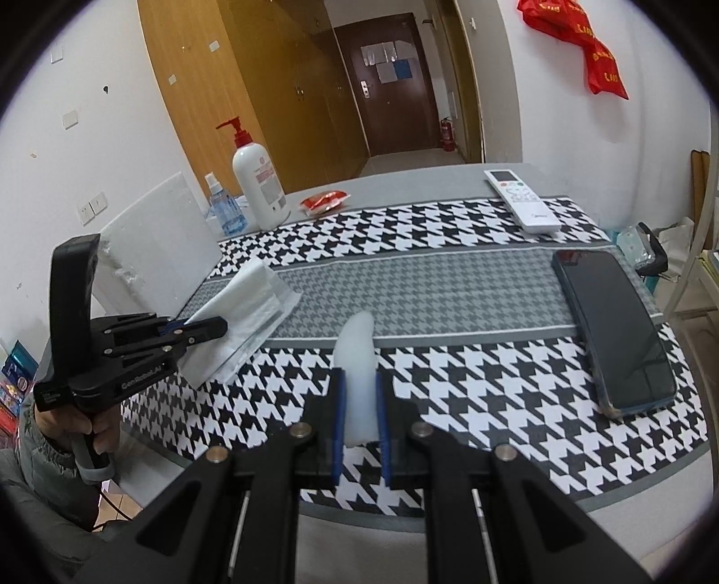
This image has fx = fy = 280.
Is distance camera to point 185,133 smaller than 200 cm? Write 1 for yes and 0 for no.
1
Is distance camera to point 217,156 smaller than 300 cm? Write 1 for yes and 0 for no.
1
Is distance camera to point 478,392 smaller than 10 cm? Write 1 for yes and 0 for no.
0
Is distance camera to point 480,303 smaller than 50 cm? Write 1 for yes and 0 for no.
1
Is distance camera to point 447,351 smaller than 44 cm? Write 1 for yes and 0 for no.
1
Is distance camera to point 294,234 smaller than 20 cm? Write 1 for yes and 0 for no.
0
